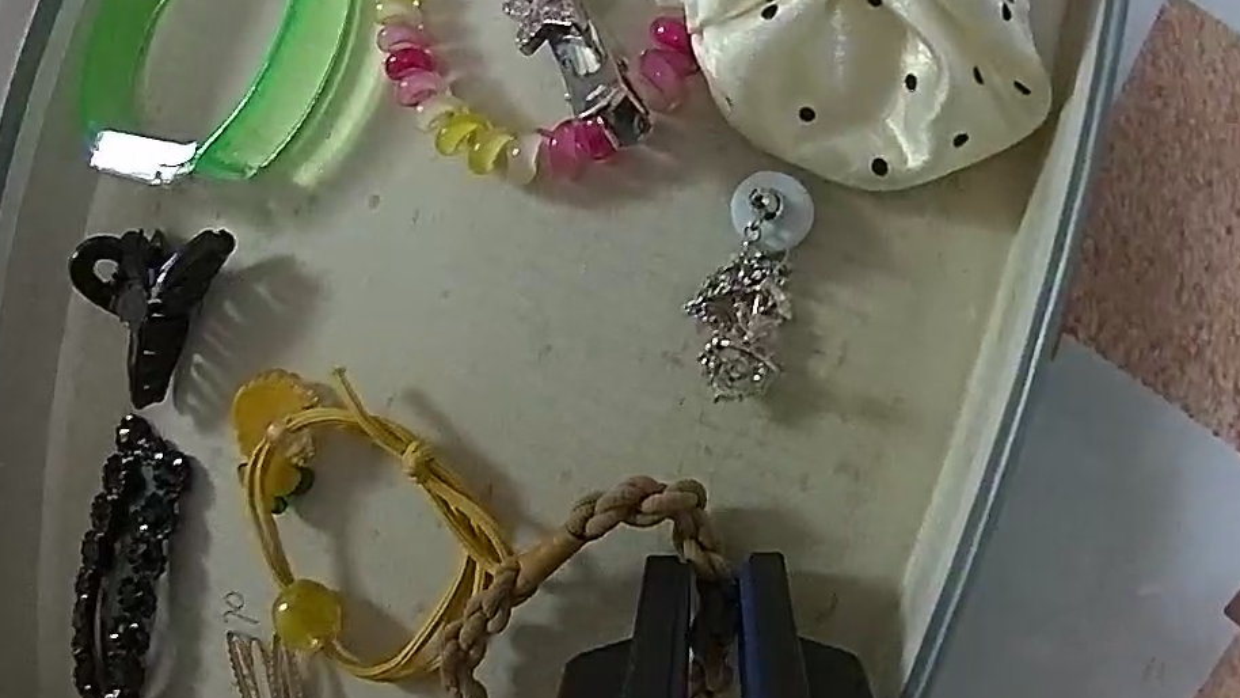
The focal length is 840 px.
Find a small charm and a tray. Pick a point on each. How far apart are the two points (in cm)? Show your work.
Small charm: pixel (745, 300), depth ≈ 12.8 cm
Tray: pixel (520, 325), depth ≈ 13.7 cm
Difference in the image plane ≈ 3.7 cm
Depth difference = 13.7 − 12.8 = 0.9 cm
Distance = √(difference in the image plane² + depth difference²) = √(3.7² + 0.9²) = 3.8 cm
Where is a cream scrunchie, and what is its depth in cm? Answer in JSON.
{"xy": [874, 56], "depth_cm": 11.3}
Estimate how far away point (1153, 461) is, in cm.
11.9
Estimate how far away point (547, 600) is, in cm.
13.6
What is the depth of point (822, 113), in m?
0.118
